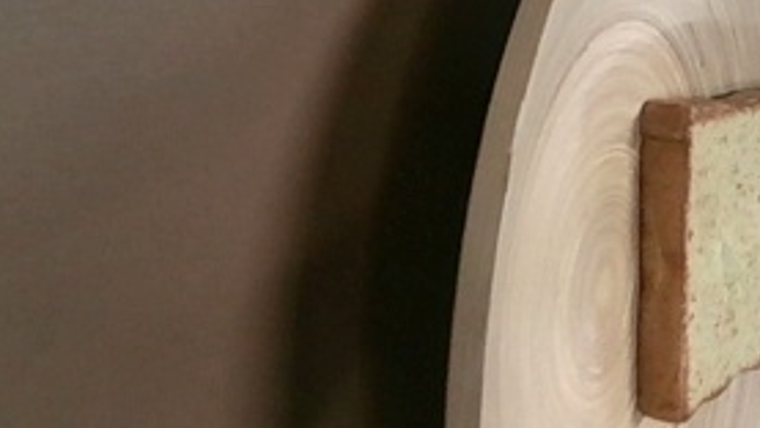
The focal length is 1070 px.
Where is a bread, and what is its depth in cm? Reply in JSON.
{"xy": [750, 179], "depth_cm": 38.5}
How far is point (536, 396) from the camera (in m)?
0.296
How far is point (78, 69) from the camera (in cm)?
16.5
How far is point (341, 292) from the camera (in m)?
0.234
